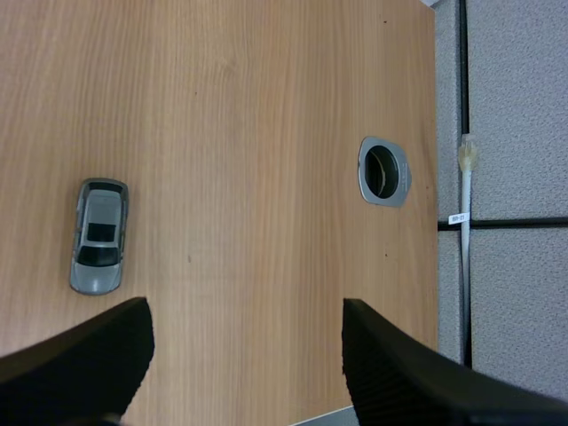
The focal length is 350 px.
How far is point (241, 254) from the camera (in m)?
0.27
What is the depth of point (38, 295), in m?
0.19
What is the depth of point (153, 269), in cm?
22.9
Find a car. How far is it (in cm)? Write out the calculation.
Pixel: (98, 235)
Edges: (94, 295), (105, 178)
Size in the image = √((105 − 94)² + (295 − 178)²) = 118 px
Actual size ≈ 6.8 cm
Depth = focal length × actual size / size in the image = 350 × 6.8 / 118 = 20.2 cm
